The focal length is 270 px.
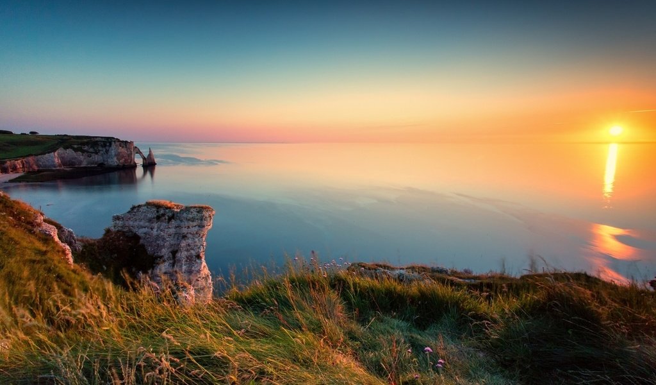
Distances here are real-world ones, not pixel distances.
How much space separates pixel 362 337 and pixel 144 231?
18647 mm

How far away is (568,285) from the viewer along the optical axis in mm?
5066

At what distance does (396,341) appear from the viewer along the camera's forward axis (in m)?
4.08

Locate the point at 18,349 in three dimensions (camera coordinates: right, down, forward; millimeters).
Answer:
(-3171, 1604, 2801)

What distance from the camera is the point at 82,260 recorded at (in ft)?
44.9

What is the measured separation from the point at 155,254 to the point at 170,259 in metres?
0.94

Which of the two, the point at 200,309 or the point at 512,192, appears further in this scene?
the point at 512,192

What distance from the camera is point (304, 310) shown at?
4715 mm

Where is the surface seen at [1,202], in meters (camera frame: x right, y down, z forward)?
(-12.01, 0.37, 10.06)

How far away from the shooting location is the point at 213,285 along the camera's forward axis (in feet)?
76.2

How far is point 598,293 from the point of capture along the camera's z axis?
16.1ft

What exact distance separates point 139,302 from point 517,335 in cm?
572

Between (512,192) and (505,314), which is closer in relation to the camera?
(505,314)

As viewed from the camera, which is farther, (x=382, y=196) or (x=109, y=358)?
(x=382, y=196)

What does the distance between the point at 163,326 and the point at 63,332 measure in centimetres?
126

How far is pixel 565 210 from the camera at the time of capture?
60094 mm

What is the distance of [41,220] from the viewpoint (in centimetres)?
1061

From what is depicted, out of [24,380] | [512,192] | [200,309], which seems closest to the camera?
[24,380]

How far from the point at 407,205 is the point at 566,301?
67026mm

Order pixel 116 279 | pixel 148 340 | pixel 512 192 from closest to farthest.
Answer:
pixel 148 340 < pixel 116 279 < pixel 512 192

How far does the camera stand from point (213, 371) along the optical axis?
2508mm

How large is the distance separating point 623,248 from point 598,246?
305 cm

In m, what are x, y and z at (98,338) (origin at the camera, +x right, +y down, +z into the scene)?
(-2.48, 1.57, 2.95)
